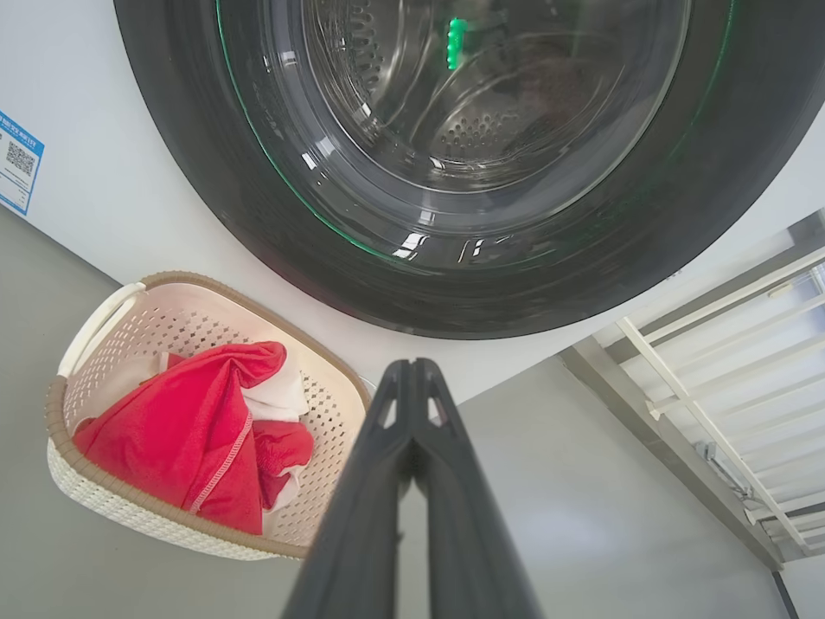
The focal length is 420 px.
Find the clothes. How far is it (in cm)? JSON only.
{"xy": [178, 433], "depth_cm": 37.4}
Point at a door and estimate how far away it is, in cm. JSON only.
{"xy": [722, 216], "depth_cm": 31.8}
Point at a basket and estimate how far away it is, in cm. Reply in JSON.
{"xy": [117, 319], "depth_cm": 37.7}
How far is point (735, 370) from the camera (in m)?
1.669
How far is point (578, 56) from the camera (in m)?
0.319
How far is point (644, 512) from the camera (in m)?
1.434
